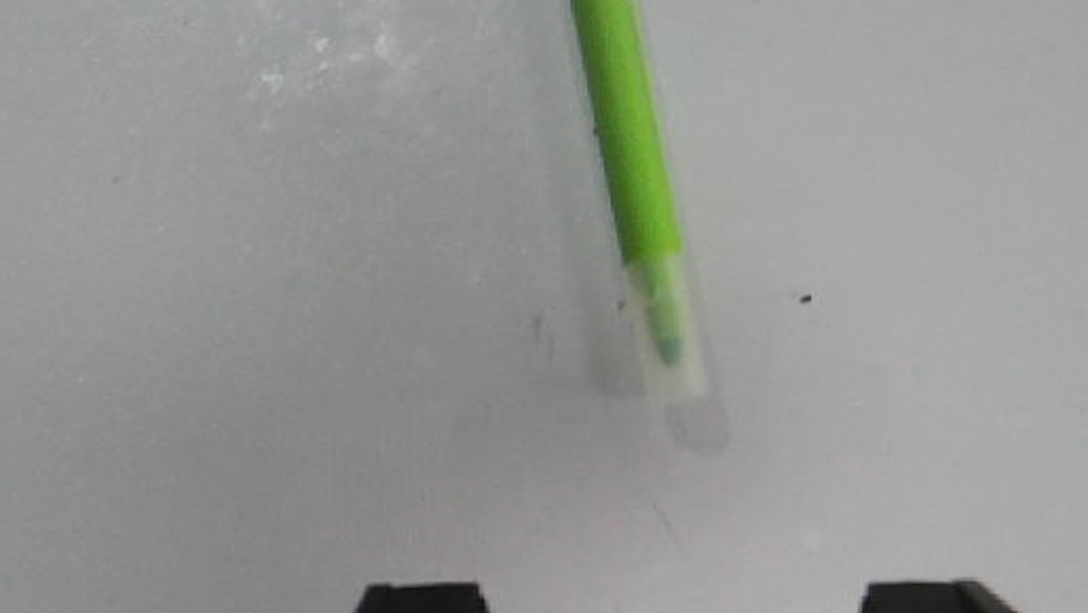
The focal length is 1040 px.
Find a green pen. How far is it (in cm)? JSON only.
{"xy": [660, 223], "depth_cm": 26.0}
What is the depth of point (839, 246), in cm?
26.9
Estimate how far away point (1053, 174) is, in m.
0.27
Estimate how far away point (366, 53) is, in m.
0.27
